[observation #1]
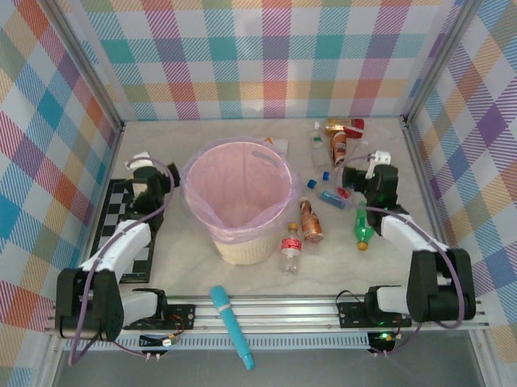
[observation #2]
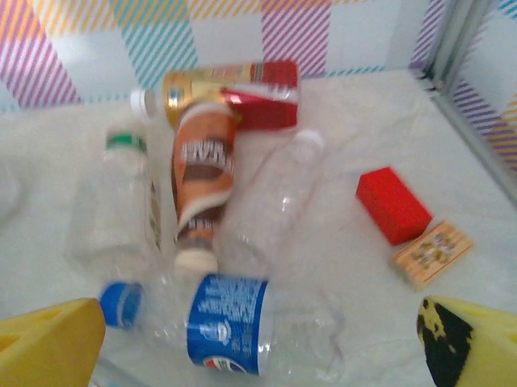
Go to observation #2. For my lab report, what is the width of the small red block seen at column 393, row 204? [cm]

3.8

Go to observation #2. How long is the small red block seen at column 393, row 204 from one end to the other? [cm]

6.6

